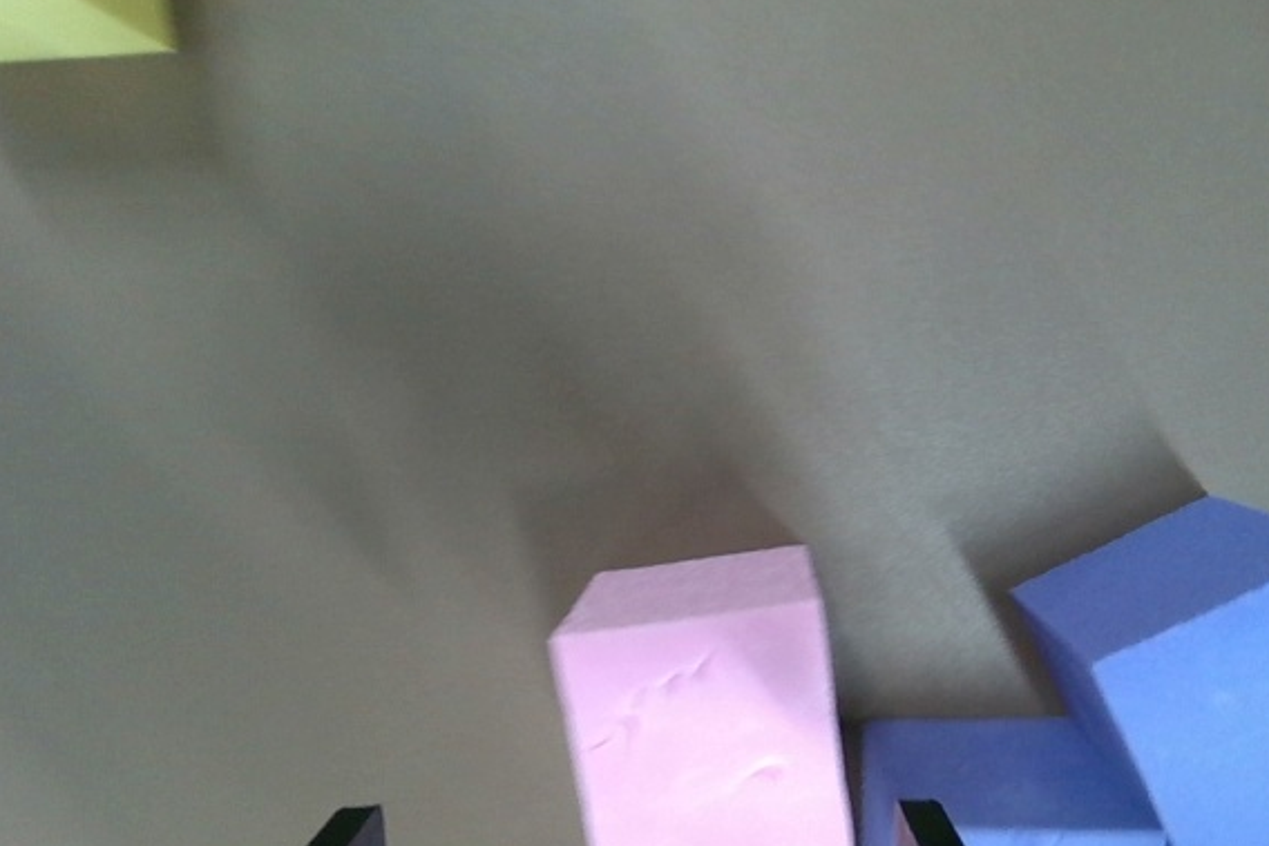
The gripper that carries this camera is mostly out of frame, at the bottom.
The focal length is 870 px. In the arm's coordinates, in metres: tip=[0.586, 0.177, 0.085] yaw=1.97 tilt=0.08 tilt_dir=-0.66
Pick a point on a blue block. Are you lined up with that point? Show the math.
Blue block: at (1220, 643)
Spot straight below the gripper: (657, 750)
Offset right in the image ~ 0.121 m
Offset up in the image ~ 0.025 m
Image right, in the arm's axes = (cos(yaw), sin(yaw)) = (cos(1.97), sin(1.97)) = (-0.389, 0.921)
Image up, in the arm's axes = (-sin(yaw), cos(yaw)) = (-0.921, -0.389)
Move = offset right * image right + offset up * image up = 0.121 * (-0.389, 0.921) + 0.025 * (-0.921, -0.389) = (-0.070, 0.102) m
Goal = tip + move = (0.586, 0.177) + (-0.070, 0.102) = (0.516, 0.279) m
Distance to move = sqrt((-0.070)**2 + 0.102**2) = 0.124 m
Lined up (within 0.02 m)? 0.124 >= 0.02, so no
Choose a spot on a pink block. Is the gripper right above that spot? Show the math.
Pink block: at (689, 666)
Spot straight below the gripper: (657, 750)
Offset right in the image ~ 0.007 m
Offset up in the image ~ 0.020 m
Image right, in the arm's axes = (cos(yaw), sin(yaw)) = (cos(1.97), sin(1.97)) = (-0.389, 0.921)
Image up, in the arm's axes = (-sin(yaw), cos(yaw)) = (-0.921, -0.389)
Move = offset right * image right + offset up * image up = 0.007 * (-0.389, 0.921) + 0.020 * (-0.921, -0.389) = (-0.021, -0.001) m
Goal = tip + move = (0.586, 0.177) + (-0.021, -0.001) = (0.565, 0.176) m
Distance to move = sqrt((-0.021)**2 + (-0.001)**2) = 0.021 m
Lined up (within 0.02 m)? 0.021 >= 0.02, so no
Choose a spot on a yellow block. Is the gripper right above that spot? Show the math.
Yellow block: at (39, 10)
Spot straight below the gripper: (657, 750)
Offset right in the image ~ -0.149 m
Offset up in the image ~ 0.171 m
Image right, in the arm's axes = (cos(yaw), sin(yaw)) = (cos(1.97), sin(1.97)) = (-0.389, 0.921)
Image up, in the arm's axes = (-sin(yaw), cos(yaw)) = (-0.921, -0.389)
Move = offset right * image right + offset up * image up = -0.149 * (-0.389, 0.921) + 0.171 * (-0.921, -0.389) = (-0.100, -0.204) m
Goal = tip + move = (0.586, 0.177) + (-0.100, -0.204) = (0.486, -0.027) m
Distance to move = sqrt((-0.100)**2 + (-0.204)**2) = 0.227 m
Lined up (within 0.02 m)? 0.227 >= 0.02, so no
